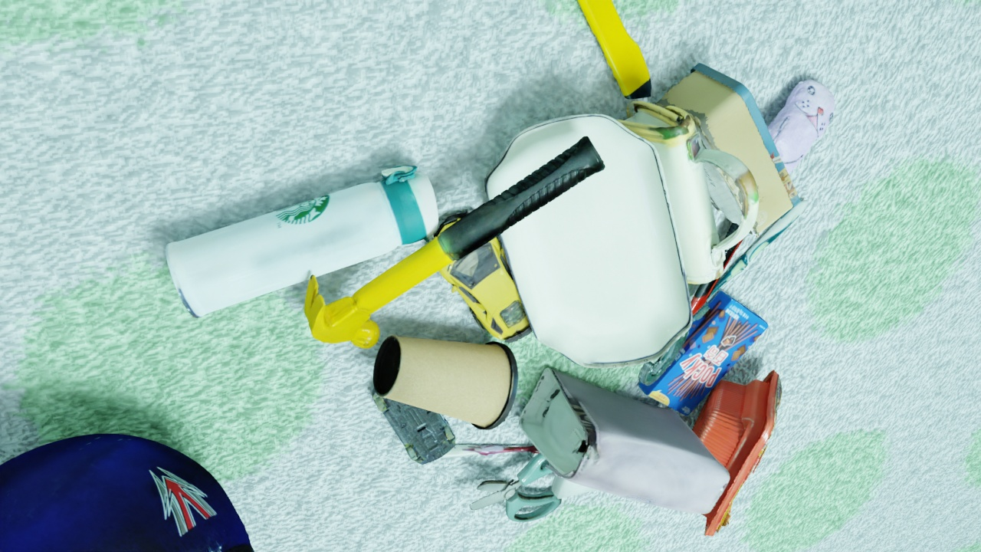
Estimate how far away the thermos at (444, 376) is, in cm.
71.1
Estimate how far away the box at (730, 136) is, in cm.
68.9
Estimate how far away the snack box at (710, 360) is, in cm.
87.0
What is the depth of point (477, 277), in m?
0.682
